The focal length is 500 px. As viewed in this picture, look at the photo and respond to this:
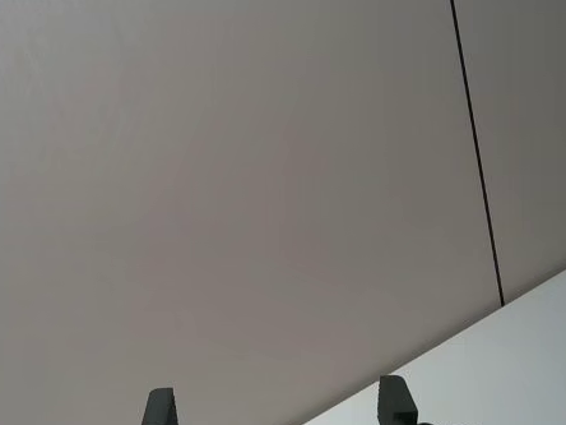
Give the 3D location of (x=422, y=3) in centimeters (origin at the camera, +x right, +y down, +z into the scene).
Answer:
(12.9, -19.3, 48.4)

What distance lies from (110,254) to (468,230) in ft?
1.247

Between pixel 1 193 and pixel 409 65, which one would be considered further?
pixel 409 65

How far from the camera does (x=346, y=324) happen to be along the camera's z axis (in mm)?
488

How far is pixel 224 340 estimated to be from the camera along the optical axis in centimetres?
42.5

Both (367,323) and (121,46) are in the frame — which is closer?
(121,46)

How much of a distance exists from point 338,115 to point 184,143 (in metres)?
0.145

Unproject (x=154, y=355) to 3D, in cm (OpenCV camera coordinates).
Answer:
(-10.4, 11.6, 39.5)

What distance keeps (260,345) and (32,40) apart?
0.980 feet

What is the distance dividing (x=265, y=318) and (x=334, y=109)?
0.636 feet

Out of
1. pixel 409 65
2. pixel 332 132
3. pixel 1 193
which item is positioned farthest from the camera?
pixel 409 65

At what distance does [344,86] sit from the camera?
452 millimetres

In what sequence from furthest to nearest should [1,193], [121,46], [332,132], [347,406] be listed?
[332,132]
[347,406]
[121,46]
[1,193]

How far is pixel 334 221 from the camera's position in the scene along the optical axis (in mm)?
465

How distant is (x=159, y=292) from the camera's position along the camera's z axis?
1.281ft

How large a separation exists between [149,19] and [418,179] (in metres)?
0.294

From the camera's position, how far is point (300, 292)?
457mm

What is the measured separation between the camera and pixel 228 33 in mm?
392

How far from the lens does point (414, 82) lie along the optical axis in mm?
491

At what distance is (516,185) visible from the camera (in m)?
0.587

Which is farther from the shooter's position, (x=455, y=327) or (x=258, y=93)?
(x=455, y=327)

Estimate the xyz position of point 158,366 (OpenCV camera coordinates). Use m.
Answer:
(-0.102, 0.126, 0.398)

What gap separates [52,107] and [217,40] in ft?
0.436
